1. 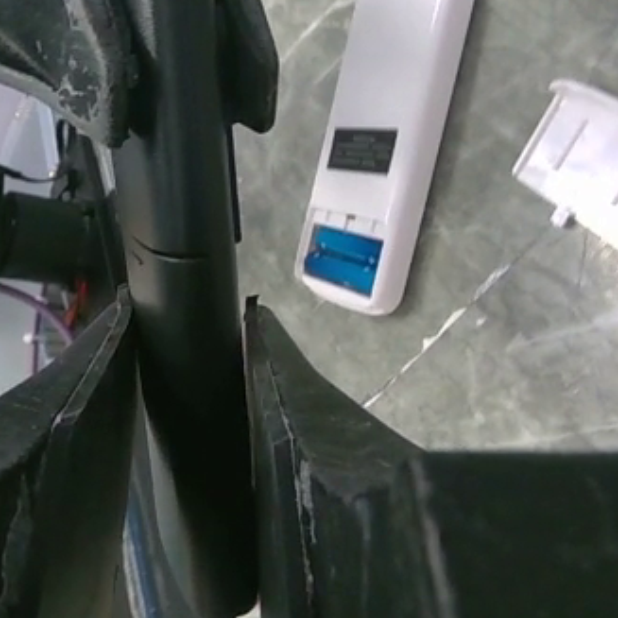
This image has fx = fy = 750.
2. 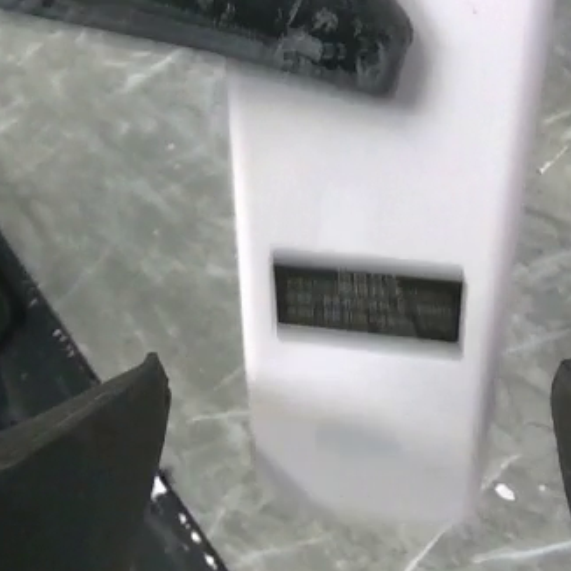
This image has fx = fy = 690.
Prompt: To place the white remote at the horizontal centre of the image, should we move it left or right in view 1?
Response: Left

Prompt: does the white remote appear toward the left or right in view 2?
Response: Right

